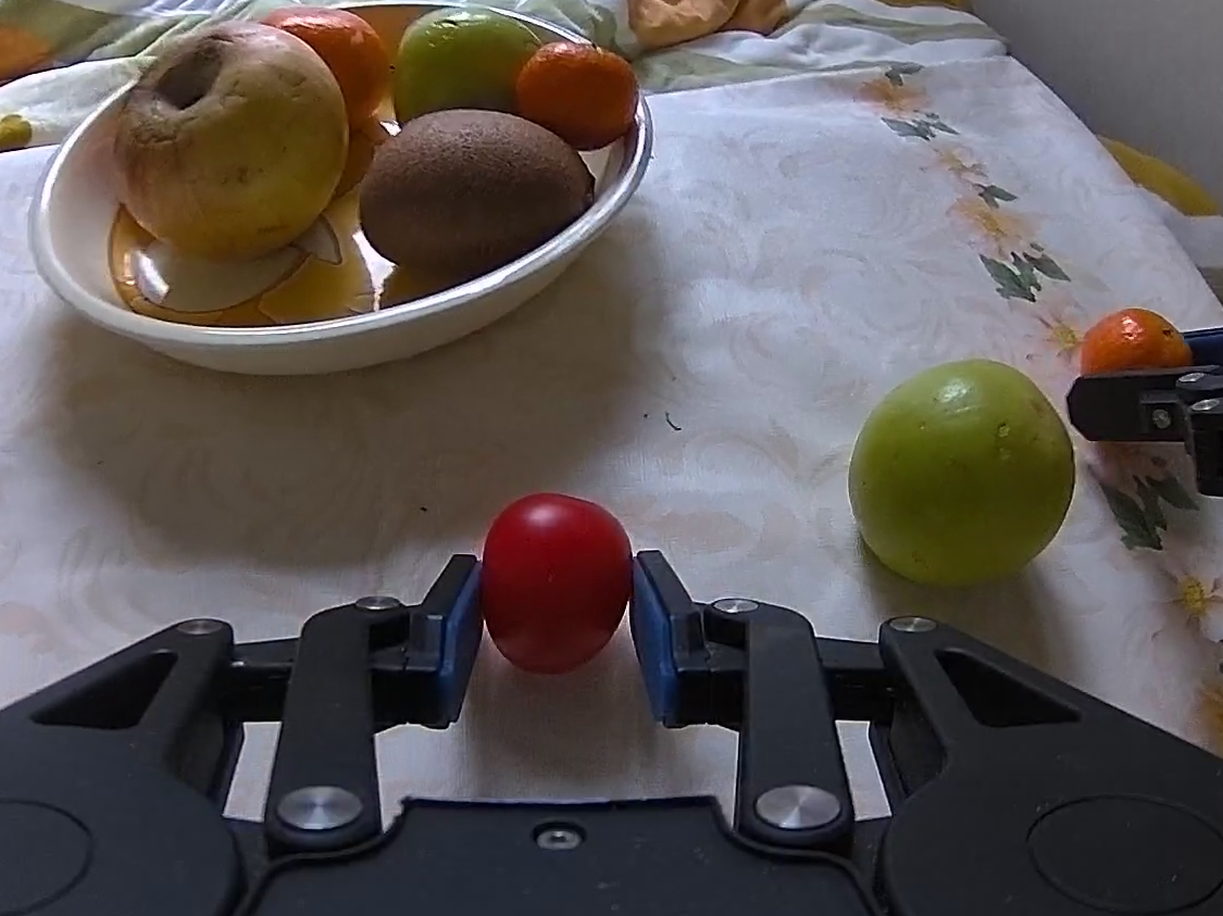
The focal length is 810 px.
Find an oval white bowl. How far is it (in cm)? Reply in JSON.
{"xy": [211, 339], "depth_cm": 16.8}
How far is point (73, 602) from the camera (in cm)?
15.9
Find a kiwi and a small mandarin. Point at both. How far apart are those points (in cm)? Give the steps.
Kiwi: pixel (474, 189), depth ≈ 19.7 cm
Small mandarin: pixel (577, 95), depth ≈ 21.5 cm
Difference in the image plane ≈ 4.1 cm
Depth difference = 21.5 − 19.7 = 1.8 cm
Total distance = √(difference in the image plane² + depth difference²) = √(4.1² + 1.8²) = 4.5 cm
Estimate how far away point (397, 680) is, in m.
0.100
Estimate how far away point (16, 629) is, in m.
0.153
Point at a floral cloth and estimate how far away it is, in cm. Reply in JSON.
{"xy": [776, 285], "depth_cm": 23.5}
